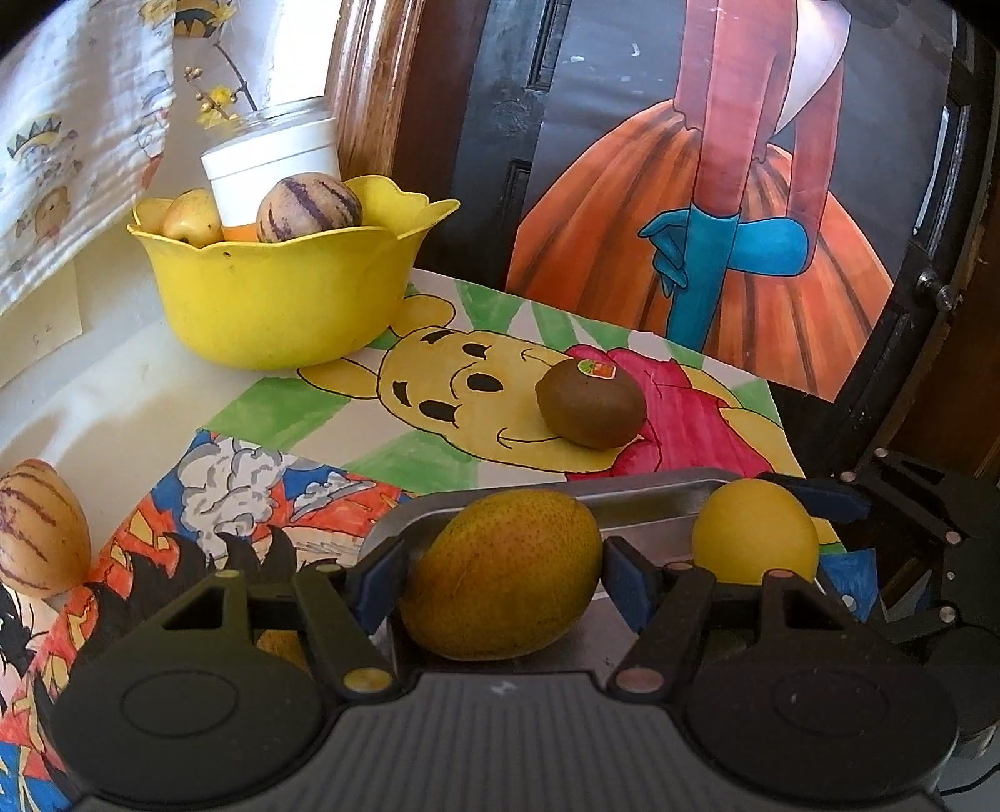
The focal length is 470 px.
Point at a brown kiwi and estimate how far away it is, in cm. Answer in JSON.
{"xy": [591, 403], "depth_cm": 24.6}
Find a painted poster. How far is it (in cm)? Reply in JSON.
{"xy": [718, 218], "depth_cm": 52.8}
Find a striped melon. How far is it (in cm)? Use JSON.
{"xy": [310, 207], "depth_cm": 17.9}
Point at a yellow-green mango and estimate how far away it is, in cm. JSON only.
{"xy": [500, 572], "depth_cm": 12.3}
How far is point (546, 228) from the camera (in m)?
0.575
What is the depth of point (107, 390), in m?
0.215
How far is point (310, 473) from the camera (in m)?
0.206
